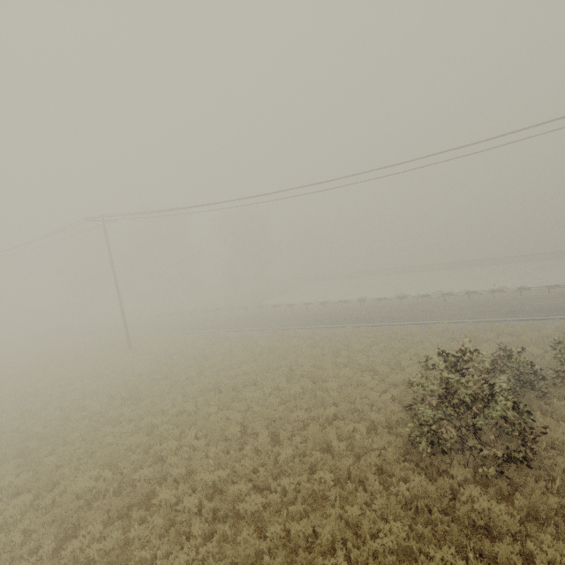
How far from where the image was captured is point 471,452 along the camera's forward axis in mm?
8375

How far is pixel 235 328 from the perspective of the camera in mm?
27859

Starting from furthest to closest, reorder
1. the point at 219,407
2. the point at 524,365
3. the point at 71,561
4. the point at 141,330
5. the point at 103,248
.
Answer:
the point at 103,248
the point at 141,330
the point at 219,407
the point at 524,365
the point at 71,561

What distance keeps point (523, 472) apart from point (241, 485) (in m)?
7.72

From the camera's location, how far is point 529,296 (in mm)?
24781

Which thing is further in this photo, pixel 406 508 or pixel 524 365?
pixel 524 365

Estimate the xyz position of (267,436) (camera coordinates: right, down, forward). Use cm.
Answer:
(-57, 601, 1102)

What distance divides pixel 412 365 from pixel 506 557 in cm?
968

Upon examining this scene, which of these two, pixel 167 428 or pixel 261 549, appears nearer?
pixel 261 549

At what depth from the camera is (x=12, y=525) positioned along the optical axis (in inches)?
328

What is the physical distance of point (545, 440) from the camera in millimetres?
8539

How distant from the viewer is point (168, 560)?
269 inches

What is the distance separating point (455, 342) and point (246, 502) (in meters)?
14.5

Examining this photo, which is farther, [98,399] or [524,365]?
[98,399]

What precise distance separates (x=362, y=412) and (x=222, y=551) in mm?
6731

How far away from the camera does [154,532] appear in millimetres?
7504

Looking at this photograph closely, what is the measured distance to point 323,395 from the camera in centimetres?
1236

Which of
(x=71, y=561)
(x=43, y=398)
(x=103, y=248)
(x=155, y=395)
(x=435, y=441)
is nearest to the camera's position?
(x=71, y=561)
